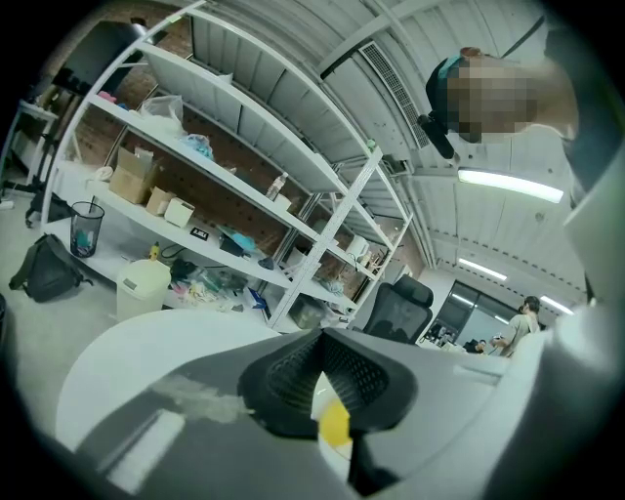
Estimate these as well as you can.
**What's farther from the viewpoint: the surface at 426,199 or the surface at 422,154?**
the surface at 426,199

**What's farther from the viewpoint: the surface at 321,261 or the surface at 253,145?**
the surface at 321,261

**What's farther from the viewpoint: the surface at 211,293 or the surface at 311,174?**
the surface at 311,174

**What's the distance to the surface at 185,271 from the camera position? Roughly is fine.**
1.0 m

